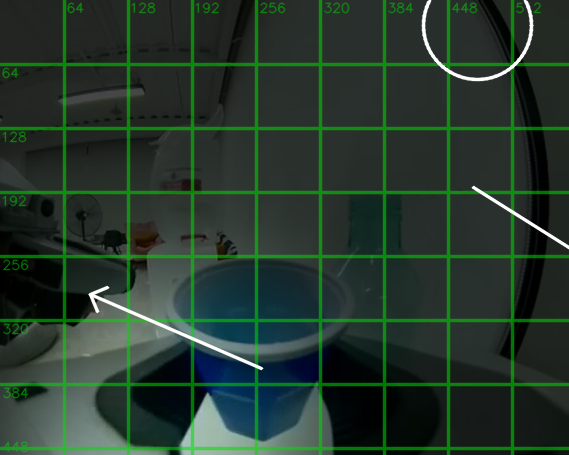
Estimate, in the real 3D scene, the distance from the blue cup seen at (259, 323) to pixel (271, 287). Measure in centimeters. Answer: 2.5
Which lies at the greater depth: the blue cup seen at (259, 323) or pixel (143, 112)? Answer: pixel (143, 112)
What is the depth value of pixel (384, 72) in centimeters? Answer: 31.3
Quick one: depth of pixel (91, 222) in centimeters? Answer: 265.5
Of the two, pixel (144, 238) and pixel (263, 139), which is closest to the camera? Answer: pixel (263, 139)
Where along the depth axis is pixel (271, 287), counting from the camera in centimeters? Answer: 11.2
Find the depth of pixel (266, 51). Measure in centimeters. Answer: 92.3
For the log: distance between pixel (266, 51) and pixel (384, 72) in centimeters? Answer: 96.4
